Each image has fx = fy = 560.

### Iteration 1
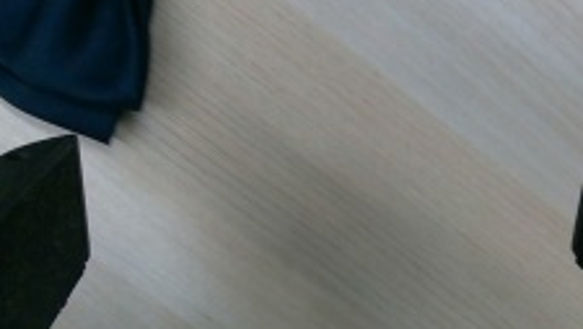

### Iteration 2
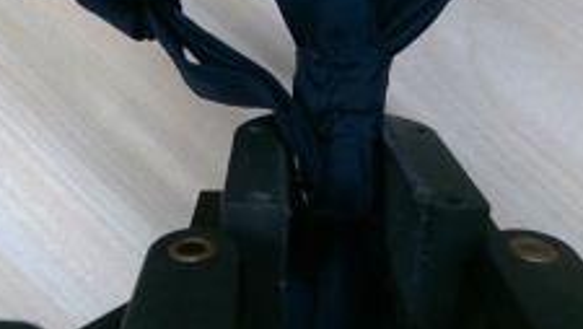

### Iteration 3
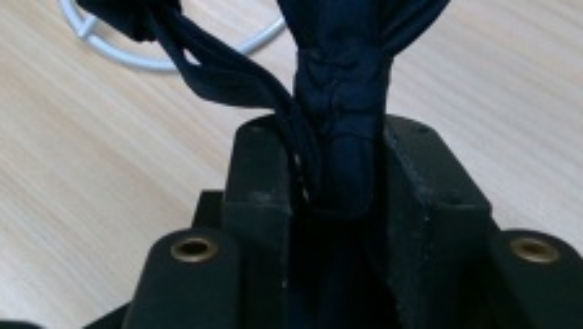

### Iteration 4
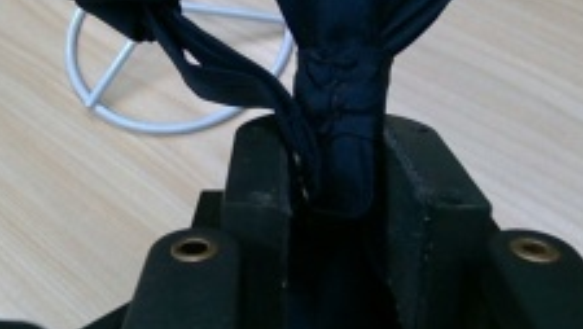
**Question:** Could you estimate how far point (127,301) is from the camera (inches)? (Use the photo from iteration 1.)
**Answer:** The photo places point (127,301) at a depth of 5.7 inches.

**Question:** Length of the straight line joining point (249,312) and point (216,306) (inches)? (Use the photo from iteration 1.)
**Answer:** Measured in 3D, the distance from point (249,312) to point (216,306) is 0.3 inches.

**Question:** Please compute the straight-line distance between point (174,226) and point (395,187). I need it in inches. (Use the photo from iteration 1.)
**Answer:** A straight line from point (174,226) to point (395,187) would be 2.3 inches long.

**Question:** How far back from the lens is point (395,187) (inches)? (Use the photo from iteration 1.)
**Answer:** The distance between the lens and point (395,187) is 5.8 inches.

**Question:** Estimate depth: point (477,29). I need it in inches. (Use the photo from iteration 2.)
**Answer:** Measured from the camera, point (477,29) is 6.8 inches away.

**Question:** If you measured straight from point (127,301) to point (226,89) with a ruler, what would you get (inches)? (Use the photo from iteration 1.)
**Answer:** Point (127,301) and point (226,89) sit about 2.4 inches from each other.

